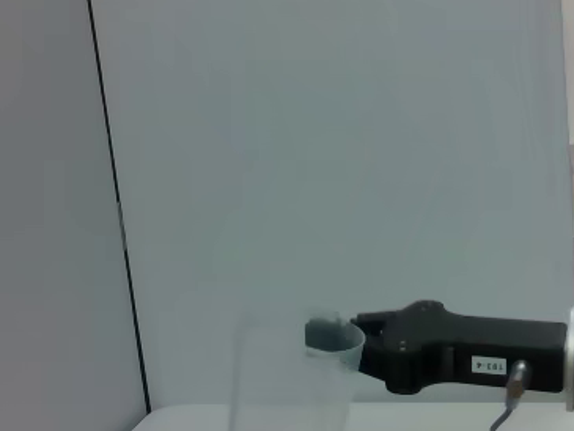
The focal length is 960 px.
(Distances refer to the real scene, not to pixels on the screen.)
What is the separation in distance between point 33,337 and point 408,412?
1.072 ft

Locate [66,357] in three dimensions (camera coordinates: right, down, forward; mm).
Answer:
(-179, 116, 770)

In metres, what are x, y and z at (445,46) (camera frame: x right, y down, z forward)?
(0.129, -0.137, 0.794)

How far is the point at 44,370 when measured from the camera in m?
0.74

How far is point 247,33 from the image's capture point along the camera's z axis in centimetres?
82.4

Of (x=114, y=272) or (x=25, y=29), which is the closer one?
(x=25, y=29)

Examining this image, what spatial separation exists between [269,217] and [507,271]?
209mm

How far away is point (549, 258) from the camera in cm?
81.3

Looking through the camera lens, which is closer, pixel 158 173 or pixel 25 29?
pixel 25 29

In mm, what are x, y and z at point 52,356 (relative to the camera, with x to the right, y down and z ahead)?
(-185, 112, 748)

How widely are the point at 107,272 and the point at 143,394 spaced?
0.441ft

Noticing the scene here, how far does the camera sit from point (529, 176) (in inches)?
31.59

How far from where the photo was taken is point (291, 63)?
0.82 m

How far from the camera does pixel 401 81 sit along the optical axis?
2.646 ft

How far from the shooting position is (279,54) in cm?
82.3

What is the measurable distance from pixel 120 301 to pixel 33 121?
8.01 inches

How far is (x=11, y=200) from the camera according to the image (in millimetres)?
706

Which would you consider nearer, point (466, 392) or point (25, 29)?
point (25, 29)

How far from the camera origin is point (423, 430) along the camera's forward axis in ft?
2.60

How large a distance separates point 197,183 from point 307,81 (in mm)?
136

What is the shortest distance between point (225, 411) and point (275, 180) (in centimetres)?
22.2
